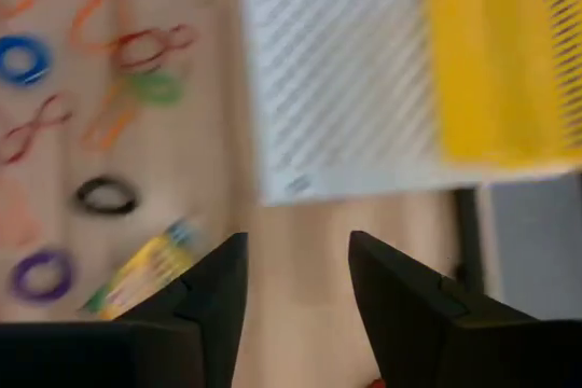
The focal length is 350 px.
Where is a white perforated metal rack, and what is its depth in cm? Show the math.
Location: (337, 54)
Edges: (252, 102), (431, 85)
Apparent size = sqrt((431 - 252)^2 + (102 - 85)^2) = 180 px
Real size ≈ 12.4 cm
Depth = focal length * real size / apparent size = 350 * 12.4 / 180 = 24.1 cm
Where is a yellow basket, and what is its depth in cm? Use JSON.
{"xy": [527, 52], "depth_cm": 24.5}
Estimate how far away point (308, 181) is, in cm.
22.5
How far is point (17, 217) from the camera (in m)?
0.333
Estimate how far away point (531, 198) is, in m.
0.377
